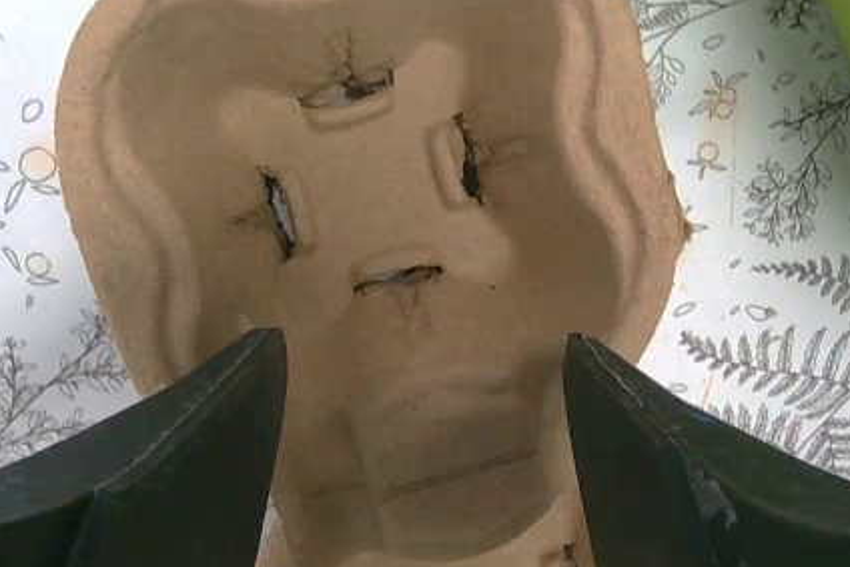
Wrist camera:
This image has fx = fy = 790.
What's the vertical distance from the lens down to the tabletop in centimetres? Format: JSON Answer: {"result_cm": 21.2}
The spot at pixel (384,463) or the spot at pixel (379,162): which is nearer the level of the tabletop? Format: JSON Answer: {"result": "spot at pixel (379,162)"}
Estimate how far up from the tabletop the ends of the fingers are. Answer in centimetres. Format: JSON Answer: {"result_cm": 6.5}
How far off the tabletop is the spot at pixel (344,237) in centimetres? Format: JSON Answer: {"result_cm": 3.7}
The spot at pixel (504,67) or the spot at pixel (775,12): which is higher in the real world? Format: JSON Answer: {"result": "spot at pixel (504,67)"}
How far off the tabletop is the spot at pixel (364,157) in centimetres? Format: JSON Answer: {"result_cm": 4.0}
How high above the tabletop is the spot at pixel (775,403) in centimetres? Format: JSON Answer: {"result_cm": 0.0}
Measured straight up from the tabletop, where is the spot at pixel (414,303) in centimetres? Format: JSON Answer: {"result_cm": 4.3}
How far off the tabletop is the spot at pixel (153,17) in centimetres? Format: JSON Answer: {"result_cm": 7.1}
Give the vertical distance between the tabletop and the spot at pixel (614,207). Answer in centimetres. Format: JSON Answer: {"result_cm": 7.0}
